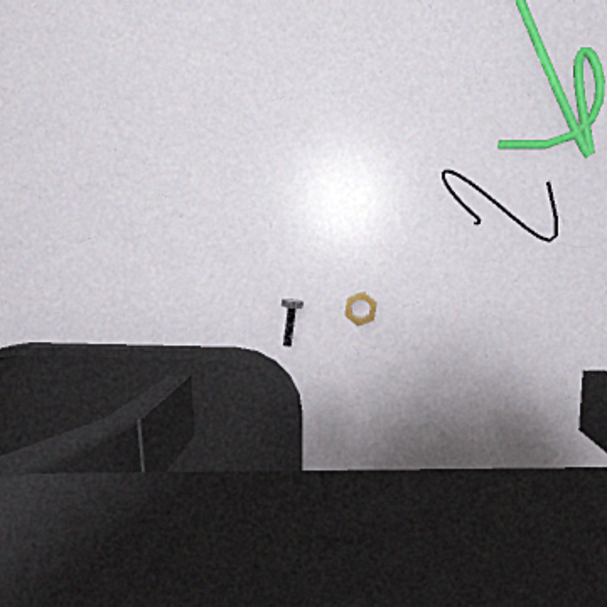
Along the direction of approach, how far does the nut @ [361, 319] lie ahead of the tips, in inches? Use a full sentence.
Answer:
To be level with the nut @ [361, 319], the gripper must still advance 9.7 inches.
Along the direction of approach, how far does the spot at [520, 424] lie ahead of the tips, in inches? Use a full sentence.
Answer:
To be level with the spot at [520, 424], the gripper must still advance 9.9 inches.
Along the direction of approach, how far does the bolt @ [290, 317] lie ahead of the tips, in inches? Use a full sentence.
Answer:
To be level with the bolt @ [290, 317], the gripper must still advance 9.9 inches.
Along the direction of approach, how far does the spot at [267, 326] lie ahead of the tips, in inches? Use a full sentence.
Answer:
To be level with the spot at [267, 326], the gripper must still advance 10.4 inches.
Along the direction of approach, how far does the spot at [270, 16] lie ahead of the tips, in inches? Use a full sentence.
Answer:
To be level with the spot at [270, 16], the gripper must still advance 10.6 inches.
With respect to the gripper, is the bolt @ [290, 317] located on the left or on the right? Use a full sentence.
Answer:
In the photo, the bolt @ [290, 317] is found to the left of the gripper.
